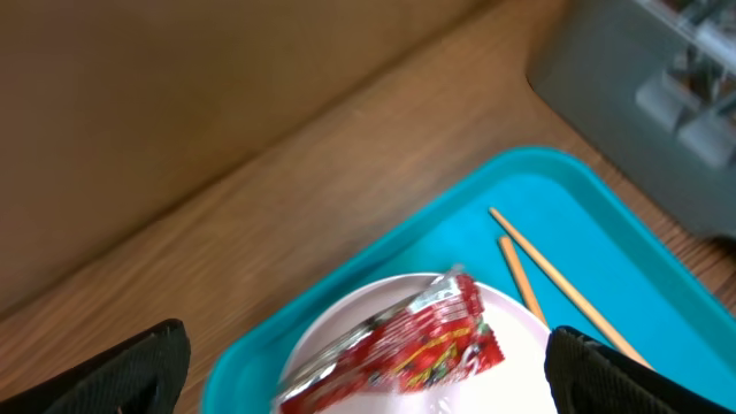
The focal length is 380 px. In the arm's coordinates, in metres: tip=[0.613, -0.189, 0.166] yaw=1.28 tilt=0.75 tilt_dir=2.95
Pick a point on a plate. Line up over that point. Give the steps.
Plate: pixel (510, 389)
Going straight down, the gripper lands at: (385, 328)
Gap right in the image ~ 0.075 m
Gap up in the image ~ -0.036 m
Image right, in the arm's axes = (cos(yaw), sin(yaw)) = (cos(1.28), sin(1.28)) = (0.287, 0.958)
Image up, in the arm's axes = (-sin(yaw), cos(yaw)) = (-0.958, 0.287)
Move = gap right * image right + gap up * image up = 0.075 * (0.287, 0.958) + (-0.036) * (-0.958, 0.287) = (0.056, 0.062) m
New position = tip + move = (0.613, -0.189) + (0.056, 0.062) = (0.669, -0.127) m
Length of the move = sqrt(0.056**2 + 0.062**2) = 0.084 m
Already lined up (within 0.02 m)? 0.084 >= 0.02, so no
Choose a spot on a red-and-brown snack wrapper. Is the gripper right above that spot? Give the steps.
Red-and-brown snack wrapper: pixel (422, 345)
Going straight down, the gripper lands at: (385, 328)
Gap right in the image ~ 0.020 m
Gap up in the image ~ -0.009 m
Image right, in the arm's axes = (cos(yaw), sin(yaw)) = (cos(1.28), sin(1.28)) = (0.287, 0.958)
Image up, in the arm's axes = (-sin(yaw), cos(yaw)) = (-0.958, 0.287)
Move = gap right * image right + gap up * image up = 0.020 * (0.287, 0.958) + (-0.009) * (-0.958, 0.287) = (0.014, 0.017) m
New position = tip + move = (0.613, -0.189) + (0.014, 0.017) = (0.627, -0.172) m
Length of the move = sqrt(0.014**2 + 0.017**2) = 0.022 m
Lined up (within 0.02 m)? 0.022 >= 0.02, so no
